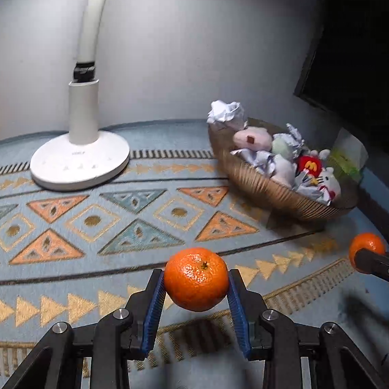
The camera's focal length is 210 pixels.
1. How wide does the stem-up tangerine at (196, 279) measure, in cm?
3.4 cm.
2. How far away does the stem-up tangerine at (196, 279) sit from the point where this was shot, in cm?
9.9 cm.
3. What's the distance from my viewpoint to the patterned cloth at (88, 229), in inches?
7.6 in.
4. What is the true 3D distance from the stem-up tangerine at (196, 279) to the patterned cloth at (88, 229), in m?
0.144 m.
